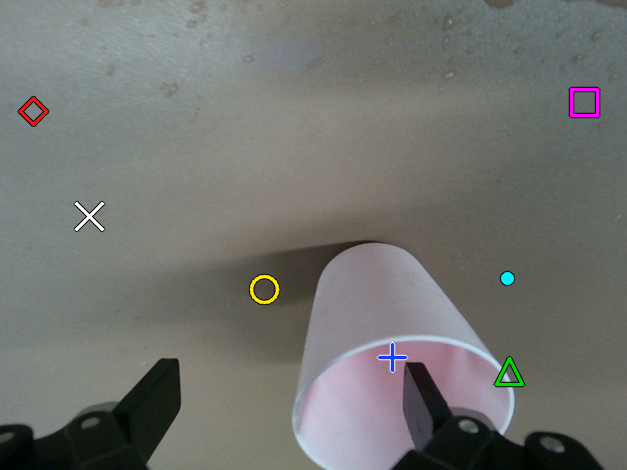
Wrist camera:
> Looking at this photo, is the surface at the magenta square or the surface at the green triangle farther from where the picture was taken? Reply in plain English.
The surface at the green triangle is the more distant one.
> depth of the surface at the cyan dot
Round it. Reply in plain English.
About 21 centimetres.
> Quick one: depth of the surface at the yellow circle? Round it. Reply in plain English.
Maybe 21 centimetres.
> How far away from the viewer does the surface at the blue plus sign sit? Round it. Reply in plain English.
19 centimetres.
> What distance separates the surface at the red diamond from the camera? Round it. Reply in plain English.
Depth: 16 centimetres.
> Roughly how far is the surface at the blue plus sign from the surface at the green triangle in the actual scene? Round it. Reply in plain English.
That's roughly 10 centimetres.
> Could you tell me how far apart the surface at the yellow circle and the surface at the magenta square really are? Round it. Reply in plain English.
roughly 17 centimetres
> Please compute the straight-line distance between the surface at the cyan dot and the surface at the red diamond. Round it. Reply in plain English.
~24 centimetres
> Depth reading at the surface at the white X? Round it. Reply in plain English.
19 centimetres from the camera.
